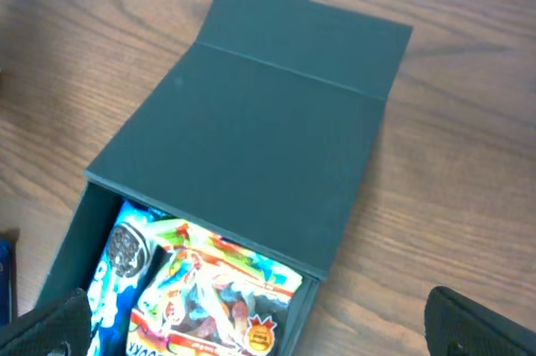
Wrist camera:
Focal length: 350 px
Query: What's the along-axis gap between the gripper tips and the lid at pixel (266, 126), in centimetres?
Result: 22.1 cm
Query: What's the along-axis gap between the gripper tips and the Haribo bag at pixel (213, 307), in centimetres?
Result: 15.5 cm
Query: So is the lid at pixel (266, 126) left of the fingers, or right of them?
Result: right
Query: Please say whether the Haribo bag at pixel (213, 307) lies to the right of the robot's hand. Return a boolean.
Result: false
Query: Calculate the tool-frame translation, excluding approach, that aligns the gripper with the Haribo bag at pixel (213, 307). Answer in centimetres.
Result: left by 3.4 cm, down by 14.5 cm
